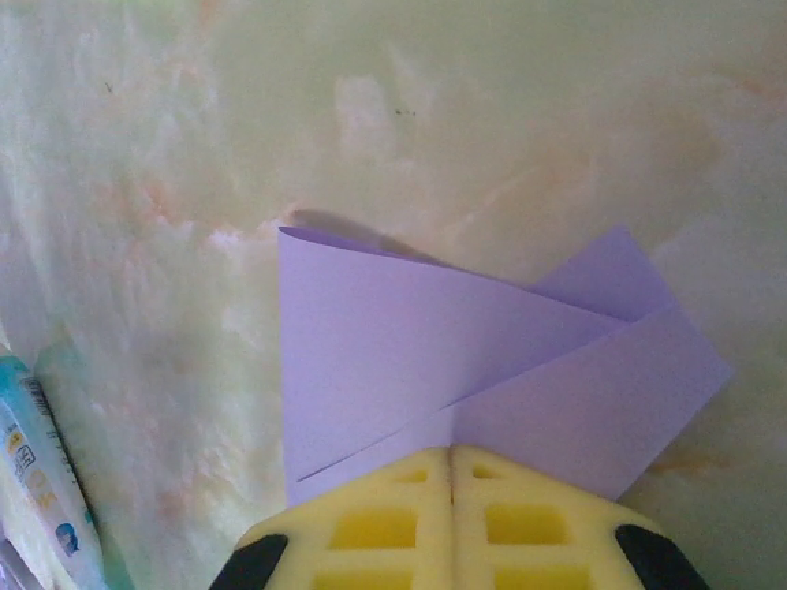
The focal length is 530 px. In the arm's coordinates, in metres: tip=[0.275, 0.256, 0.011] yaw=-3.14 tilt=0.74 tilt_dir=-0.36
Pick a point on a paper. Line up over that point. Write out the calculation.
Paper: pixel (571, 374)
Where the gripper would land: (461, 464)
Gap right in the picture: about 0.022 m
Gap up in the picture: about 0.023 m
Picture right, in the arm's axes = (cos(yaw), sin(yaw)) = (cos(-3.14), sin(-3.14)) = (-1.000, -0.002)
Picture up, in the arm's axes = (-sin(yaw), cos(yaw)) = (0.002, -1.000)
Move = gap right * picture right + gap up * picture up = 0.022 * (-1.000, -0.002) + 0.023 * (0.002, -1.000) = (-0.022, -0.023) m
Target = tip + move = (0.275, 0.256) + (-0.022, -0.023) = (0.253, 0.233) m
Length of the move = sqrt((-0.022)^2 + (-0.023)^2) = 0.032 m
Already lined up (within 0.02 m)? 0.032 >= 0.02, so no
